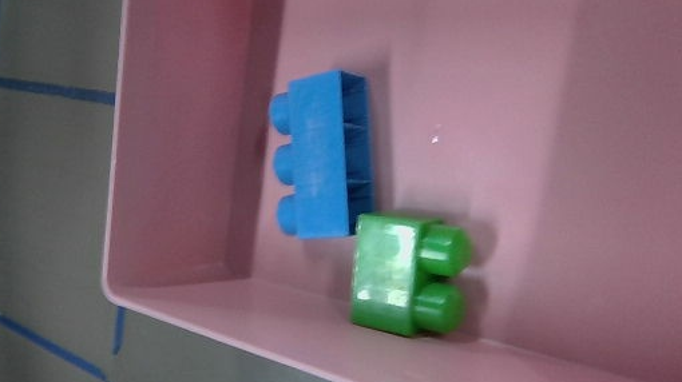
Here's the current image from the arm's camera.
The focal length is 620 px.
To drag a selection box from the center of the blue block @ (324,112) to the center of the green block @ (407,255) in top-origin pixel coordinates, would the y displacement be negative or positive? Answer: Positive
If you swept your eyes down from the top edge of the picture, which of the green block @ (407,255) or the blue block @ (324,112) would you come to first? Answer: The blue block
